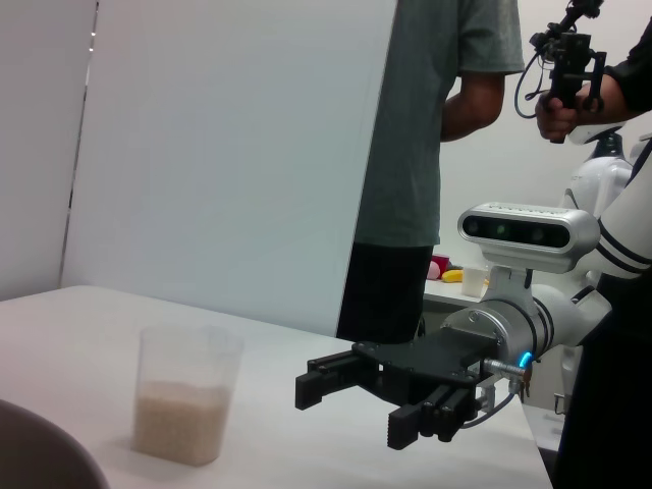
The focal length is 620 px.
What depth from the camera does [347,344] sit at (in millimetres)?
785

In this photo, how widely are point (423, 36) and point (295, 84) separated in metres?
0.21

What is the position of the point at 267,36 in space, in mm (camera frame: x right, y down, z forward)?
(-66, -270, 795)

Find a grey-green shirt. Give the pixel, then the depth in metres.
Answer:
(433, 153), 0.940 metres

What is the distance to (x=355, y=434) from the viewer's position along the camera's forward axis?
50.3cm

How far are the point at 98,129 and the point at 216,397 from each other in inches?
21.56

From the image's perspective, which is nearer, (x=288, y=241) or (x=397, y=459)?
(x=397, y=459)

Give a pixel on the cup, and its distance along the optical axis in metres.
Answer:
(185, 391), 0.409 metres

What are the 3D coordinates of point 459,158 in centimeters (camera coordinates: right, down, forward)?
(52.4, -33.2, 231.7)

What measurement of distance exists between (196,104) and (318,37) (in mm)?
181

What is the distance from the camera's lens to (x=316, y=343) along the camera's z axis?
0.76 m

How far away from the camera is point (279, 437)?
1.558 ft

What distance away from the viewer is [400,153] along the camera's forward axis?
911 millimetres

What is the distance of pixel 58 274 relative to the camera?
0.86m

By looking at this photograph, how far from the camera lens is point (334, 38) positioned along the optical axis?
0.78 metres

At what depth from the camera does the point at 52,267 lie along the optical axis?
2.745ft

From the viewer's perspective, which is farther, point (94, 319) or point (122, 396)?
point (94, 319)

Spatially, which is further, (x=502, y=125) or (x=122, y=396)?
(x=502, y=125)

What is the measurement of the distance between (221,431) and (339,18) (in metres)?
0.55
